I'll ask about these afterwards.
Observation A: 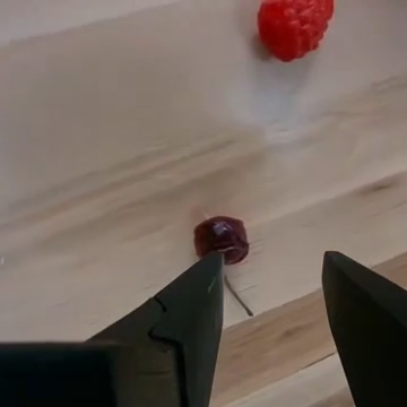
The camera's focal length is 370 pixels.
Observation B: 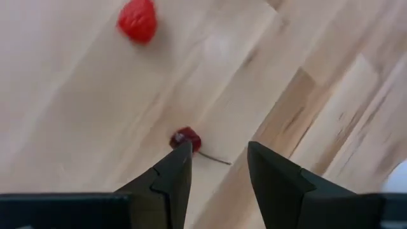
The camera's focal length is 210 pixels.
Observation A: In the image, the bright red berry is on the right.
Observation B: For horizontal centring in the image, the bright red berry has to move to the right.
